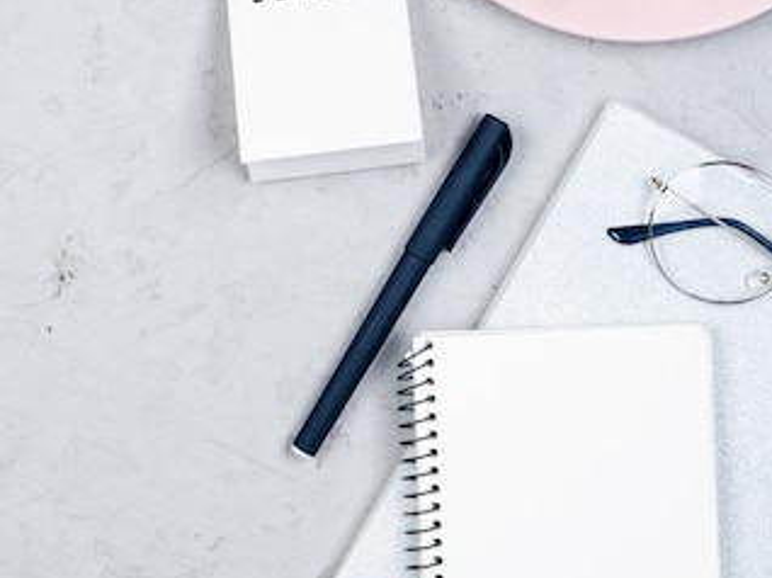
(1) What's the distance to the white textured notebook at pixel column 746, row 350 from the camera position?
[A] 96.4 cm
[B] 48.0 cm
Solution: A
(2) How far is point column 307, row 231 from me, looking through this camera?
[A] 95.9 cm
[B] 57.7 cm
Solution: A
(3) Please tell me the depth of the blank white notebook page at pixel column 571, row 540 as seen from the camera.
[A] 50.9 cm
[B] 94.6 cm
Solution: B
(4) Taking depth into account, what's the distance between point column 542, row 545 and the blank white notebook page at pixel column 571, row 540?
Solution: 1.1 cm
